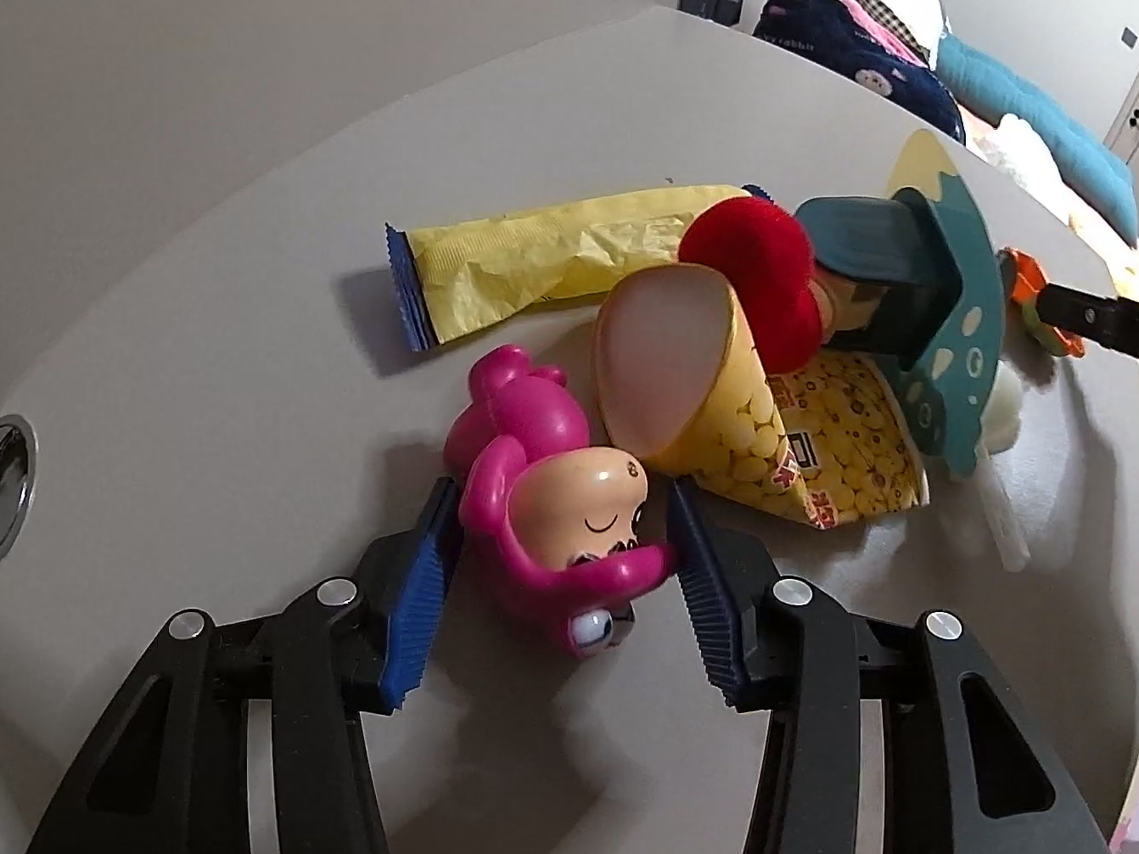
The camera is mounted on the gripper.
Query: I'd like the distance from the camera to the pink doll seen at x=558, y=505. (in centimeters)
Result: approximately 9.3 cm
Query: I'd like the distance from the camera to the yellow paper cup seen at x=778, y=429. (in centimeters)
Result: approximately 10.7 cm
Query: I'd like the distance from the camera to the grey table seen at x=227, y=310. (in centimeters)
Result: approximately 15.4 cm
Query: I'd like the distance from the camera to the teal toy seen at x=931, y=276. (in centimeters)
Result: approximately 11.5 cm
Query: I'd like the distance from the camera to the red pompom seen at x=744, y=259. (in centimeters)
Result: approximately 11.3 cm
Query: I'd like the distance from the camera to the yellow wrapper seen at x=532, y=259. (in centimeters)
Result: approximately 15.1 cm
